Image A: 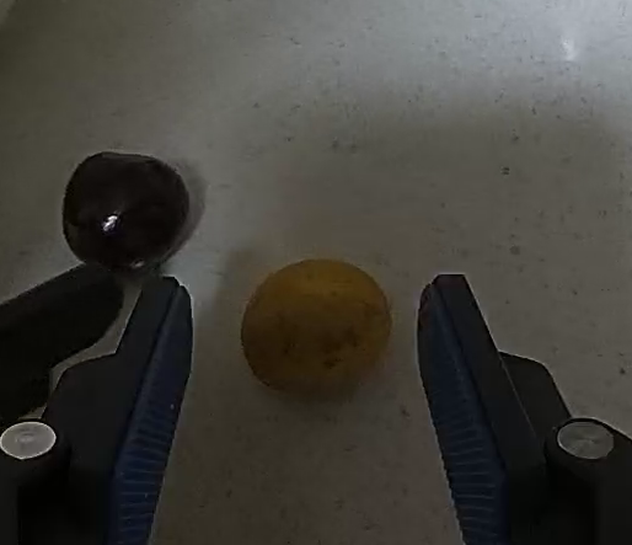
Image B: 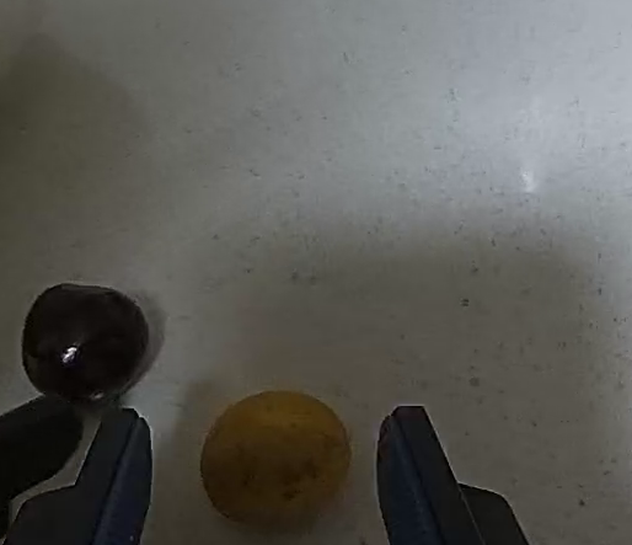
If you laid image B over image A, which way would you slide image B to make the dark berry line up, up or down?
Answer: up
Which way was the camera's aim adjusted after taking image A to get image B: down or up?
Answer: up
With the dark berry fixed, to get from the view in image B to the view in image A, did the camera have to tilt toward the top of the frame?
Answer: no
